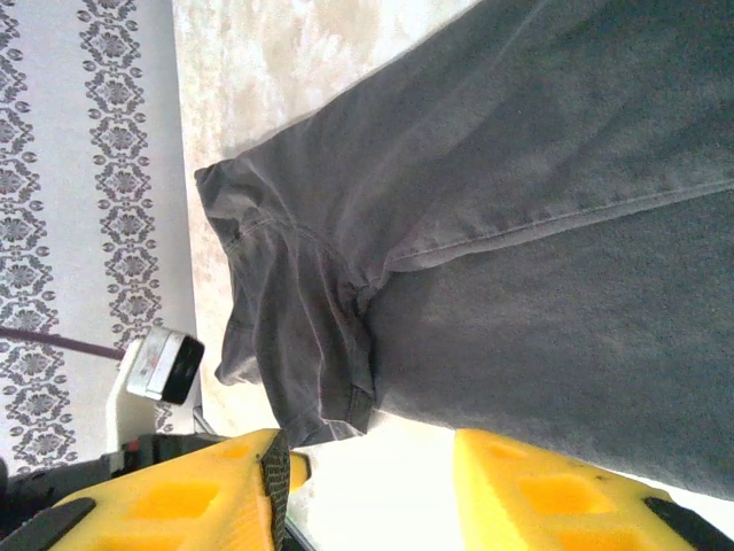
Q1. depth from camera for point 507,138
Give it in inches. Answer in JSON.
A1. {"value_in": 8.5}

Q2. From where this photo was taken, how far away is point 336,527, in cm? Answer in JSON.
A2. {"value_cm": 40.2}

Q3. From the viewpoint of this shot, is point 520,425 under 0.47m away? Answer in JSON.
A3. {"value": true}

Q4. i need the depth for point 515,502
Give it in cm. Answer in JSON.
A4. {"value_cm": 6.3}

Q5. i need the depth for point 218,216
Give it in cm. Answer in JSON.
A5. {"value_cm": 44.7}

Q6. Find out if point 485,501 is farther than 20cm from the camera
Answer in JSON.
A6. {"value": false}

